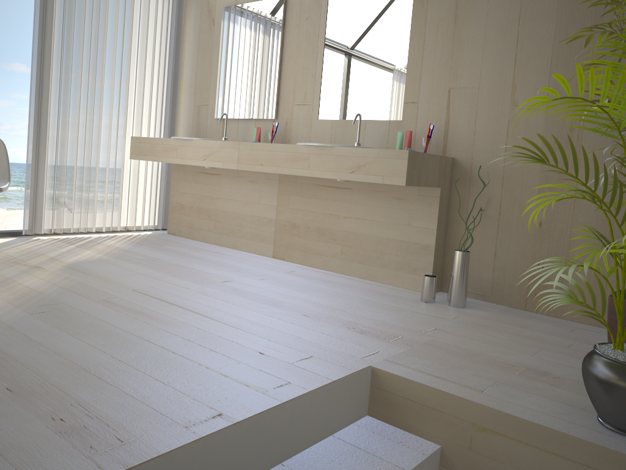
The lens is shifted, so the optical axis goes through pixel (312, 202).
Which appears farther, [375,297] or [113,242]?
[113,242]

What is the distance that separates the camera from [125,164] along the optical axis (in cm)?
426

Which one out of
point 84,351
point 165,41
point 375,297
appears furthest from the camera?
point 165,41

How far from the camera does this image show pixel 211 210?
13.7ft

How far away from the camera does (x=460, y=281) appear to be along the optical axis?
108 inches

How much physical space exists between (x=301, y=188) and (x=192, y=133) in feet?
4.58

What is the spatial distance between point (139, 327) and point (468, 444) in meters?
1.22

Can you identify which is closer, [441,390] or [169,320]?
[441,390]

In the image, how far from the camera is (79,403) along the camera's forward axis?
1378 millimetres

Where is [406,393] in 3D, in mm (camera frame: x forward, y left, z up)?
(1741, -300, -615)

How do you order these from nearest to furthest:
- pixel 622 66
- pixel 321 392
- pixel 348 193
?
pixel 622 66, pixel 321 392, pixel 348 193

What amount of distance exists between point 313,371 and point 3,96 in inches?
520

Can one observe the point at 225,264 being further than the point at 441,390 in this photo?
Yes

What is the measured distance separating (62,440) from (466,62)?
267 centimetres

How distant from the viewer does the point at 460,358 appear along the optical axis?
1975 mm

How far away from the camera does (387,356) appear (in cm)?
193

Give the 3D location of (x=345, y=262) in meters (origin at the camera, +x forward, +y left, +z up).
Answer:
(3.38, -0.20, -0.38)

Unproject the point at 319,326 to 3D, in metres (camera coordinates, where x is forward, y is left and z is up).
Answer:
(2.23, -0.03, -0.51)

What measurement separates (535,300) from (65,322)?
2215 millimetres

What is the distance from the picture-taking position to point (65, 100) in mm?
3836

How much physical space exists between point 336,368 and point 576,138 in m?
1.75

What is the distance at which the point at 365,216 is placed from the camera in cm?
329

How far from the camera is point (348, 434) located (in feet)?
5.54
